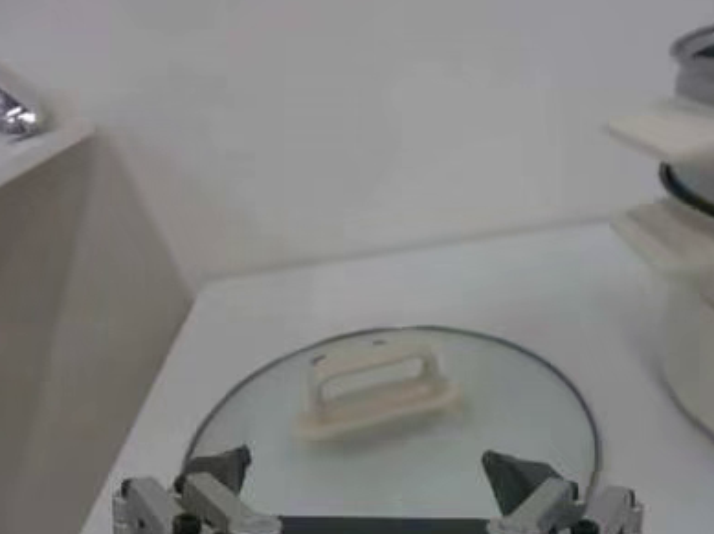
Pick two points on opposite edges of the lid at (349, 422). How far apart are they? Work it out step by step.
Physical size ≈ 28.1 cm
Edge pixels: (206, 422), (591, 422)
Apparent size = 591 - 206 = 385 px
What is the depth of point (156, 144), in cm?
64.3
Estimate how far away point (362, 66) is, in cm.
60.7
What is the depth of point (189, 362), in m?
0.556
